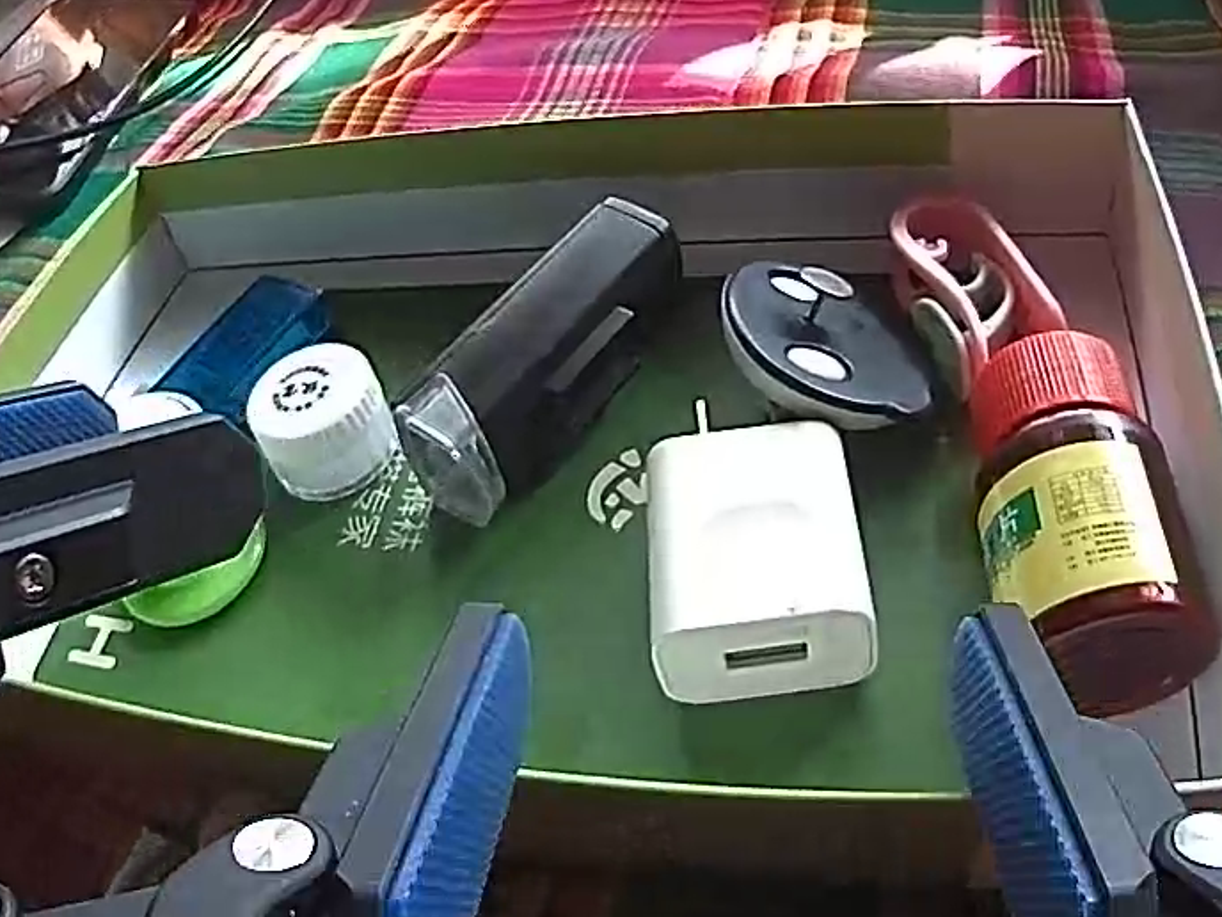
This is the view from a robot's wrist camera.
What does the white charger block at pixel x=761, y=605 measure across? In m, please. 0.032 m
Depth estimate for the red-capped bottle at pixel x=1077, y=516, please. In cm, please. 14.6 cm
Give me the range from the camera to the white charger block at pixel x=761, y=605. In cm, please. 15.4 cm
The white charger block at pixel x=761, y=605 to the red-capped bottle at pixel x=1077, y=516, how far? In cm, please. 4.7 cm
